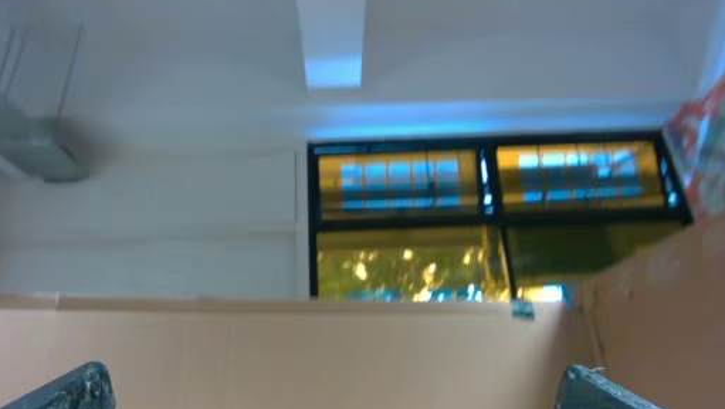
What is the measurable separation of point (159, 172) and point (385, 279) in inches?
61.63

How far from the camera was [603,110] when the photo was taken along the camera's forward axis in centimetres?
288.0

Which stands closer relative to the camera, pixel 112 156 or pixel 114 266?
pixel 114 266

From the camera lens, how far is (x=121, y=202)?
2750 mm

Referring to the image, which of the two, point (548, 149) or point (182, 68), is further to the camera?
point (548, 149)

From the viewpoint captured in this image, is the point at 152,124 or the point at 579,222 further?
the point at 579,222

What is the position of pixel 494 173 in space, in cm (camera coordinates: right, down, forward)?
(84.3, -19.3, 302.0)

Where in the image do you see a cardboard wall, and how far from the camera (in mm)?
(240, 374), 903 mm

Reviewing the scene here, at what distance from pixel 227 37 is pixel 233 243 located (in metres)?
1.21

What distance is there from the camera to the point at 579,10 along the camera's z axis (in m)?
2.70

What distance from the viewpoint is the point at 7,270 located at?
2.53 metres

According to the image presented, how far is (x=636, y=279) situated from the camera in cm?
85.0

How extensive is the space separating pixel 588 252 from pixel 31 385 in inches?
116.48

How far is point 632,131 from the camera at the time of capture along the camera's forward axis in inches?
122.75

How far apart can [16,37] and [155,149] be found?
0.96m

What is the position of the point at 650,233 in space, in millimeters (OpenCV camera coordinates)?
(1844, 190, 3046)

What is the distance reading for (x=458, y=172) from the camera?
10.025 ft

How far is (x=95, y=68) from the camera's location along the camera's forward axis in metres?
2.60
